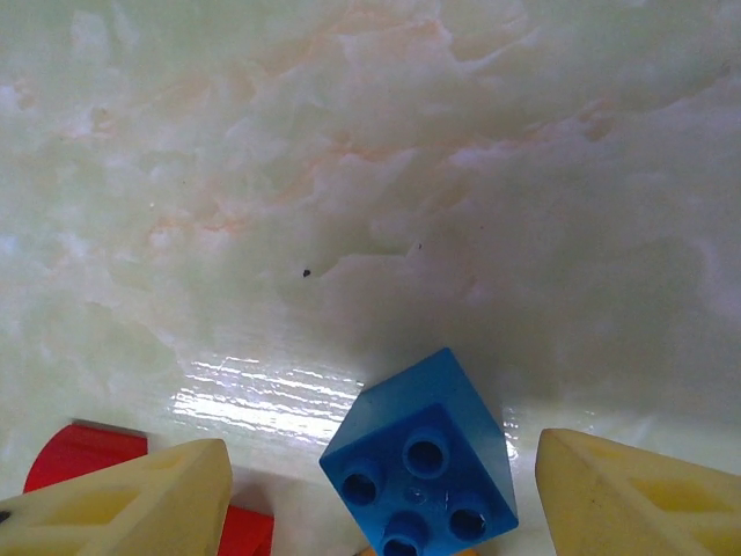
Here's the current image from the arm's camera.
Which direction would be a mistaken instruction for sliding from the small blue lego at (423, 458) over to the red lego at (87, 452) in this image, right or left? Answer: right
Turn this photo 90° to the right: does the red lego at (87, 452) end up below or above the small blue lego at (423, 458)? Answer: above
